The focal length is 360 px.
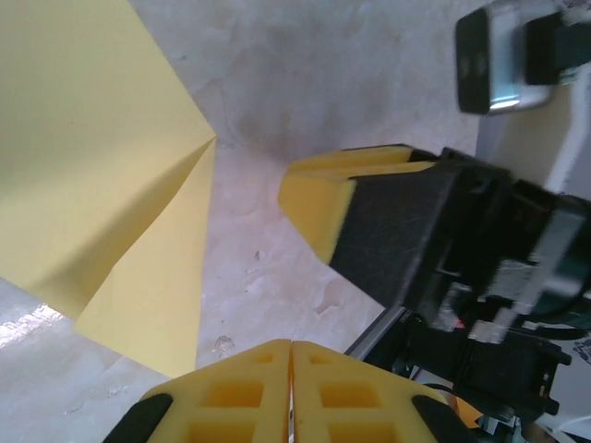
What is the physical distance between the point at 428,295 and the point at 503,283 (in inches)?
1.01

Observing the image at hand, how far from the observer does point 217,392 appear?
0.231 ft

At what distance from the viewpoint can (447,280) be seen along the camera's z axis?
13.5 centimetres

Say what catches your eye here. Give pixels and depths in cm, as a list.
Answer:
- plane (92, 166): 13.8 cm

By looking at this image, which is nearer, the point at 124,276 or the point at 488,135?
the point at 124,276

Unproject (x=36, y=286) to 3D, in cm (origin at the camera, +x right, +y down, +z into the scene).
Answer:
(-9.3, 2.3, 13.3)

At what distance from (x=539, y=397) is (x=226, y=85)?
36.0 centimetres

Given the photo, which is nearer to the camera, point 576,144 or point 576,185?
point 576,144

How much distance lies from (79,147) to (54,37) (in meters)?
0.036

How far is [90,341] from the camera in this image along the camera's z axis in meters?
0.153

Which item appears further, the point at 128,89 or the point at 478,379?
the point at 478,379

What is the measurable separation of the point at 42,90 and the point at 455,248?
154mm

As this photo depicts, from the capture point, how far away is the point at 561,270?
0.432 ft

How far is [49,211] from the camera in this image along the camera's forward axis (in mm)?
131

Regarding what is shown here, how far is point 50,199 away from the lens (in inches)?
5.12

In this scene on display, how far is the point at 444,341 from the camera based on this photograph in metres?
0.381

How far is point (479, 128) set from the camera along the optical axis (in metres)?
0.553

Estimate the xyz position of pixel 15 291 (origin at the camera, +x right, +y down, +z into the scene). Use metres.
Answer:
(-0.098, 0.024, 0.128)
